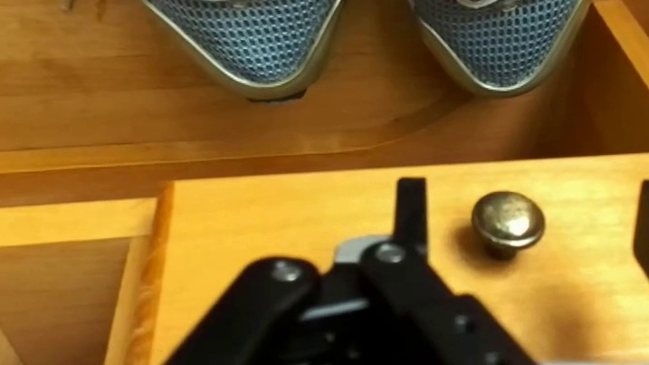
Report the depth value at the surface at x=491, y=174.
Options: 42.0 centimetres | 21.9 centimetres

21.9 centimetres

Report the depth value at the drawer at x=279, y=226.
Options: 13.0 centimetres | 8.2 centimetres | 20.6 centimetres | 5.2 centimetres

20.6 centimetres

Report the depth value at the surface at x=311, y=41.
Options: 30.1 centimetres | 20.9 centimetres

30.1 centimetres

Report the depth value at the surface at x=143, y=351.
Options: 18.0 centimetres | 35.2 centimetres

18.0 centimetres

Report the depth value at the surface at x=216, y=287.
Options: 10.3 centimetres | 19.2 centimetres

19.2 centimetres

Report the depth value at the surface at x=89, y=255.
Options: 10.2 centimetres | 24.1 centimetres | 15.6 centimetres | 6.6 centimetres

24.1 centimetres

